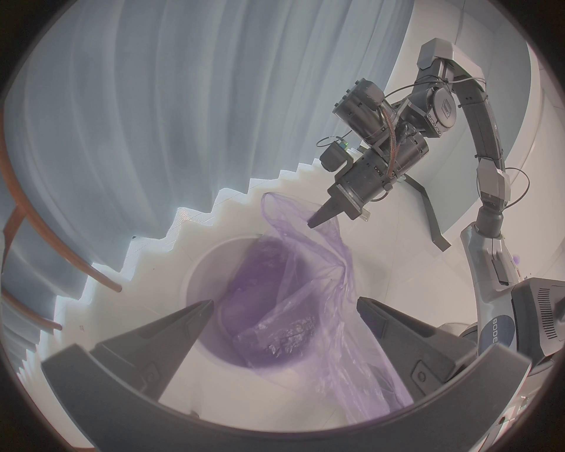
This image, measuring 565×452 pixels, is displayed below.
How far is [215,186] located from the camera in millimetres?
565

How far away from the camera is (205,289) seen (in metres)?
0.251

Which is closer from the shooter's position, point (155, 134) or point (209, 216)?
point (155, 134)

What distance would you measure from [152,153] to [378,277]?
92.9cm

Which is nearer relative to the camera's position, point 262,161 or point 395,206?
point 262,161

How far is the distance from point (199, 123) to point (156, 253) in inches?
17.40

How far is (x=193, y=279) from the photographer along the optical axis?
214 mm

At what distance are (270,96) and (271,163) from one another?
13.86 inches

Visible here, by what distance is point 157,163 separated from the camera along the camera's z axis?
327 mm

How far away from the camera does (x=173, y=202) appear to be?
17.78 inches

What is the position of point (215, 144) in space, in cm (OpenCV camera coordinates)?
(-21.8, -26.9, 43.9)

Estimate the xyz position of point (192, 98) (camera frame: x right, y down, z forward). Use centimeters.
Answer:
(-22.1, -31.6, 27.1)

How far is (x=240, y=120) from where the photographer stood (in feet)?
1.493

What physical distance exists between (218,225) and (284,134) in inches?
19.97

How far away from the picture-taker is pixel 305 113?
24.52 inches

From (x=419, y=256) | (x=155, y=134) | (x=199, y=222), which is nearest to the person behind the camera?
(x=155, y=134)

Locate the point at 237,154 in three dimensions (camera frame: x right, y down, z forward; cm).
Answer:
(-17.3, -27.7, 54.8)

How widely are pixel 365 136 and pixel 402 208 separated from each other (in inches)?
49.69

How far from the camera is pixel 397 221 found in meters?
0.913

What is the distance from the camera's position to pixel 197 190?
480mm

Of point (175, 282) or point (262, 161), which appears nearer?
point (175, 282)

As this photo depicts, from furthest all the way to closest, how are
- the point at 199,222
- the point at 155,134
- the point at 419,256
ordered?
the point at 419,256 → the point at 199,222 → the point at 155,134

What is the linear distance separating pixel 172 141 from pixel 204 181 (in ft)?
0.525
